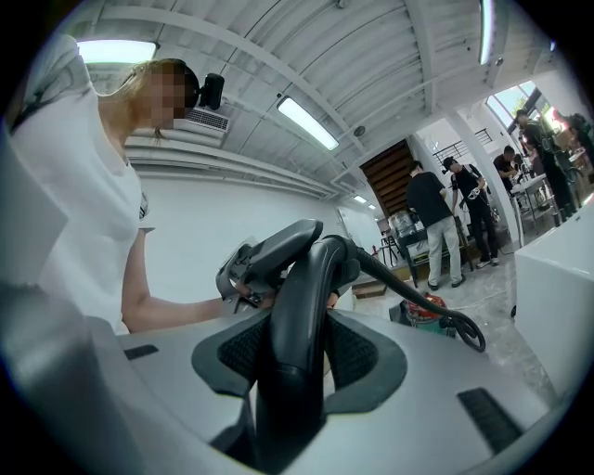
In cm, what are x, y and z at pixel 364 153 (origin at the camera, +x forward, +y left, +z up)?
(248.0, -134.0, 177.7)

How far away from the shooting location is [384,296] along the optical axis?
2.064 m

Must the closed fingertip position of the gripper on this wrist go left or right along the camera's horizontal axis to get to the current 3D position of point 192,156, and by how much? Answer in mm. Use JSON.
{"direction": "left", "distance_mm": 1276}

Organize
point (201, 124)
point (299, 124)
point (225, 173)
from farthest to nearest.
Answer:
point (225, 173) → point (299, 124) → point (201, 124)

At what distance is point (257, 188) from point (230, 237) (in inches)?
42.51

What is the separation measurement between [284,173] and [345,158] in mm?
1568

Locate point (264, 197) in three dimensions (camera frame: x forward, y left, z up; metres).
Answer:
(2.416, 0.633, 0.760)

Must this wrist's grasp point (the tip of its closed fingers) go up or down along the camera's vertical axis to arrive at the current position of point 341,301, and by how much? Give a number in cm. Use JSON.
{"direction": "down", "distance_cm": 86.7}

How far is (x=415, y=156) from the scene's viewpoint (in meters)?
2.436

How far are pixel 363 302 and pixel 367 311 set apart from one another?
0.353 metres

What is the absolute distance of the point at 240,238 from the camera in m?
1.857

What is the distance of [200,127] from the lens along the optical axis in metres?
1.098

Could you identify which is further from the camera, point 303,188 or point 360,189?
point 360,189

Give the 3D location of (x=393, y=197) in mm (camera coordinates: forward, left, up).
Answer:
(3564, -2769, 1242)

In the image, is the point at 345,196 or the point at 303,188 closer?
the point at 303,188

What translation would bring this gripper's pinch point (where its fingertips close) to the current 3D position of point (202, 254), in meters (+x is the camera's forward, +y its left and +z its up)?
(1.338, 1.119, -0.124)

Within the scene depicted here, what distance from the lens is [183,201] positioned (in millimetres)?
1433

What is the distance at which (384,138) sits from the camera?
2.163 m

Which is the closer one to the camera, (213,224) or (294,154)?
(213,224)

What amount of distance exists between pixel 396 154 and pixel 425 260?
2.452m

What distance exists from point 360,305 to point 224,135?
3.284 meters

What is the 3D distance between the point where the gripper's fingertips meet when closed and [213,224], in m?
1.905

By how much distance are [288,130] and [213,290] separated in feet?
7.770

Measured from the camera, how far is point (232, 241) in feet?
5.773

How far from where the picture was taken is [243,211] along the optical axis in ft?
6.641

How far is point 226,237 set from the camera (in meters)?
1.721

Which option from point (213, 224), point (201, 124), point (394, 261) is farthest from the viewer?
point (394, 261)
